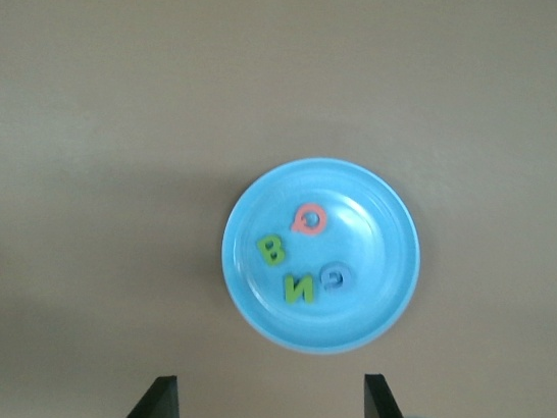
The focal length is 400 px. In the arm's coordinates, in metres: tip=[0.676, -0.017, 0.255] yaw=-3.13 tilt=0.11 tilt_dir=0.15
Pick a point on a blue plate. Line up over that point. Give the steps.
Blue plate: pixel (321, 253)
Going straight down, the gripper lands at: (309, 269)
Offset right in the image ≈ 0.013 m
Offset up in the image ≈ 0.017 m
Image right, in the arm's axes = (cos(yaw), sin(yaw)) = (cos(-3.13), sin(-3.13)) = (-1.000, -0.012)
Image up, in the arm's axes = (-sin(yaw), cos(yaw)) = (0.012, -1.000)
Move = offset right × image right + offset up × image up = 0.013 × (-1.000, -0.012) + 0.017 × (0.012, -1.000) = (-0.013, -0.017) m
New position = tip + move = (0.676, -0.017) + (-0.013, -0.017) = (0.663, -0.034) m
Distance to move = √((-0.013)² + (-0.017)²) = 0.021 m
Lined up to begin with (within 0.02 m)? 0.021 ≥ 0.02, so no
